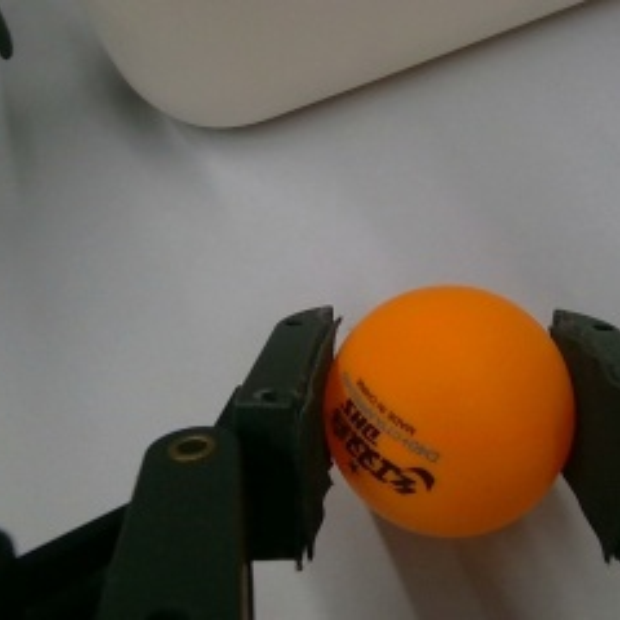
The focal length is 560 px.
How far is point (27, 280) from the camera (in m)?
0.152
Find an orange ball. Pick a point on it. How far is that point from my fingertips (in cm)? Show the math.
Where the fingertips would meet: at (431, 342), depth ≈ 11.2 cm
Orange ball: at (450, 393), depth ≈ 6.4 cm
Ahead = object depth - fingertip depth = 6.4 - 11.2 = -4.8 cm
Right of the fingertips ≈ -0.1 cm
Down from the fingertips ≈ 0.3 cm
Distance = √(ahead² + right² + down²) = √((-4.8)² + (-0.1)² + 0.3²) = 4.8 cm
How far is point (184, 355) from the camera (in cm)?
13.8
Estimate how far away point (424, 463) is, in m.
0.063
